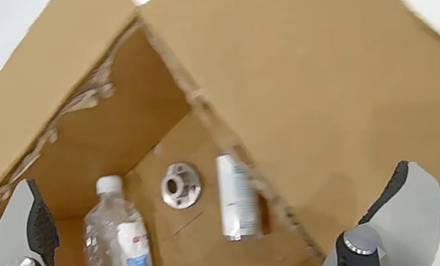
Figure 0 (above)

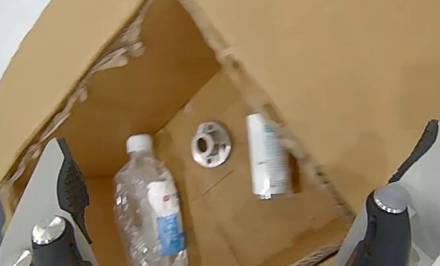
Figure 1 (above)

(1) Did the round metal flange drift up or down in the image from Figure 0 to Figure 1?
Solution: up
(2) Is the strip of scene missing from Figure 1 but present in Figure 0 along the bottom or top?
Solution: top
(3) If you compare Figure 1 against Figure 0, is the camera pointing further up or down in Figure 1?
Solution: down
